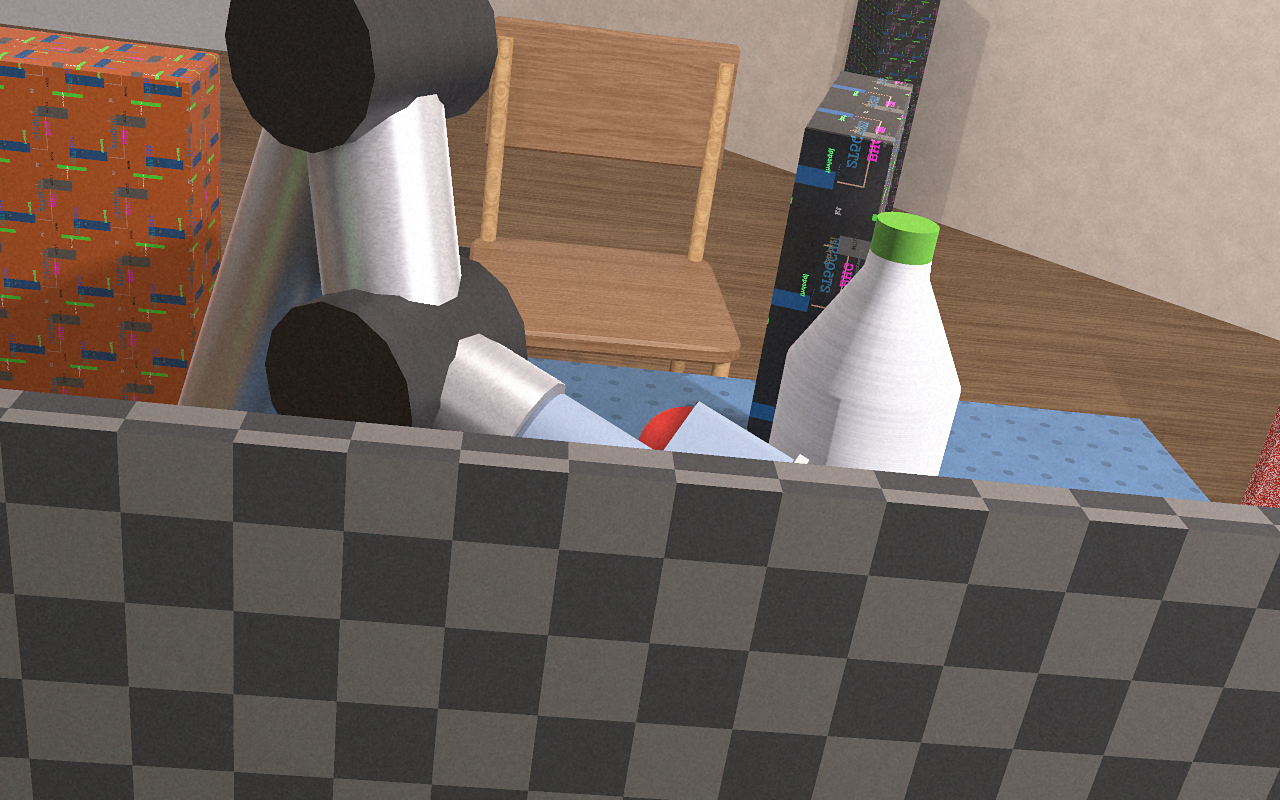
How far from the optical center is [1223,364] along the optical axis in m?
3.58

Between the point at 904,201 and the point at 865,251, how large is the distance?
12.541ft

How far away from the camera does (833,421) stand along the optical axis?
0.62m

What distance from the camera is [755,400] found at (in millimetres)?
848

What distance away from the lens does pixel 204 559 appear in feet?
1.33

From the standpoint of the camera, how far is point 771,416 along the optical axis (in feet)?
2.79

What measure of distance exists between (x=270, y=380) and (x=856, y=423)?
0.27 meters

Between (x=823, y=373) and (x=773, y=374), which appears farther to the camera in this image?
(x=773, y=374)

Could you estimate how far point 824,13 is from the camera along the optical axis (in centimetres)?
449.2

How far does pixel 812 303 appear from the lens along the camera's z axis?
2.663 feet

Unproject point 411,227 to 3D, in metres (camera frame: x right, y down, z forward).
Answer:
(-0.099, -0.074, 0.562)

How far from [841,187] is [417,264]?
31.2 centimetres

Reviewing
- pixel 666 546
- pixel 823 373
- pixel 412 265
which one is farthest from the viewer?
pixel 823 373

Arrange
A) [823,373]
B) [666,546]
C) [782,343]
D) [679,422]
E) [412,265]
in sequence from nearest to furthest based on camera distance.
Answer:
[666,546], [412,265], [823,373], [782,343], [679,422]

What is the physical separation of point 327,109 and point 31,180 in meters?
1.25

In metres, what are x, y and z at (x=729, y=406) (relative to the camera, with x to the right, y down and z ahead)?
(0.078, 0.006, 1.132)

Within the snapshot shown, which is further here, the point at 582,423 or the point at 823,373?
the point at 823,373

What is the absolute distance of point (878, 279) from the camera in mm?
620

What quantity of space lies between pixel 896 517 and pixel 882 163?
15.79 inches

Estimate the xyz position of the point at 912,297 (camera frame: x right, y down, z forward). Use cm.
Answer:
(12.9, -4.9, 61.8)

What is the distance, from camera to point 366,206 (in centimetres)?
55.6

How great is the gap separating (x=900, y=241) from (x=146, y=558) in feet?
1.20
